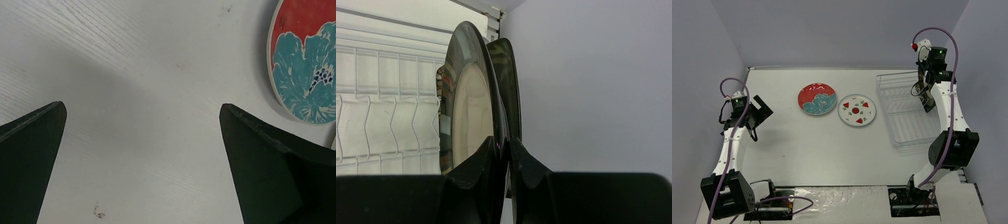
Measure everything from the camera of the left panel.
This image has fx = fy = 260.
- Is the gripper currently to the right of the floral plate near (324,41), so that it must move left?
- No.
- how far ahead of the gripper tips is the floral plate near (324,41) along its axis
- 18.4 cm more.
